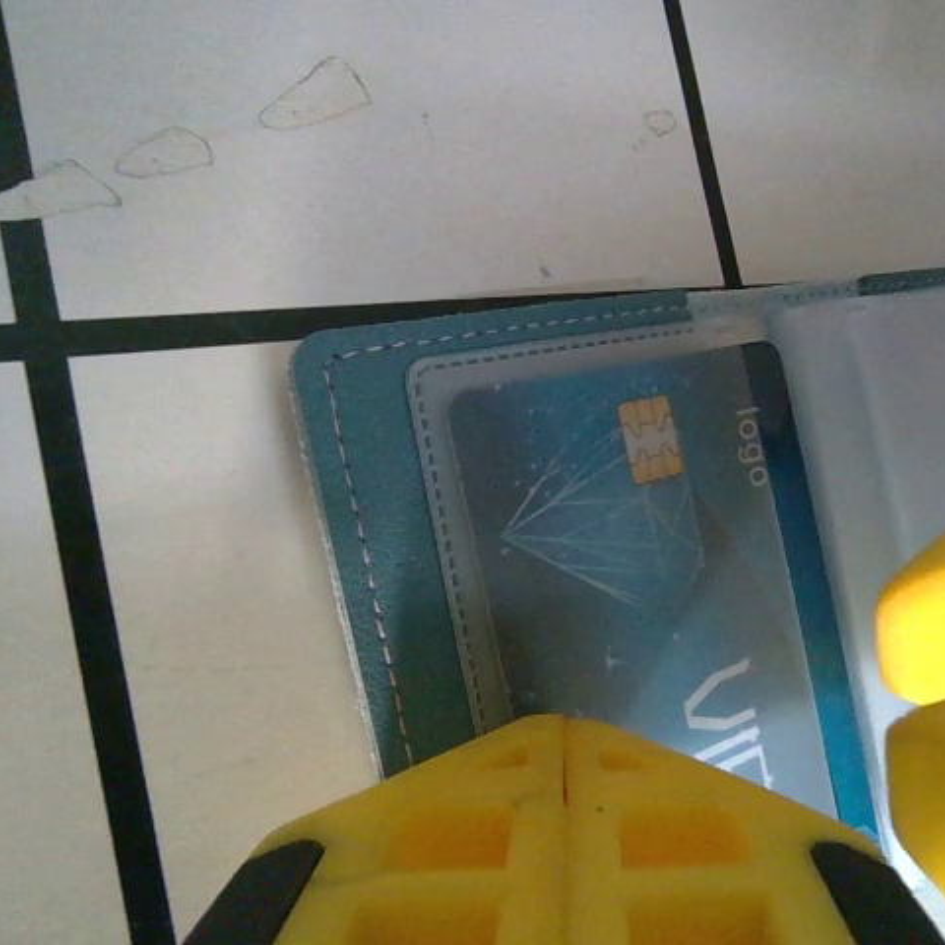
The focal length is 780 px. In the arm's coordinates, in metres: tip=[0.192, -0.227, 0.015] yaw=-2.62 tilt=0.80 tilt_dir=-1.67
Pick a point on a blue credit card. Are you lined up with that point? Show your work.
Blue credit card: pixel (648, 532)
Going straight down, the gripper lands at: (521, 750)
Offset right in the picture ~ 0.014 m
Offset up in the picture ~ 0.028 m
Picture right, in the arm's axes = (cos(yaw), sin(yaw)) = (cos(-2.62), sin(-2.62)) = (-0.867, -0.498)
Picture up, in the arm's axes = (-sin(yaw), cos(yaw)) = (0.498, -0.867)
Move = offset right * picture right + offset up * picture up = 0.014 * (-0.867, -0.498) + 0.028 * (0.498, -0.867) = (0.002, -0.031) m
Target = tip + move = (0.192, -0.227) + (0.002, -0.031) = (0.194, -0.258) m
Distance to move = sqrt(0.002**2 + (-0.031)**2) = 0.031 m
Lined up (within 0.02 m)? 0.031 >= 0.02, so no
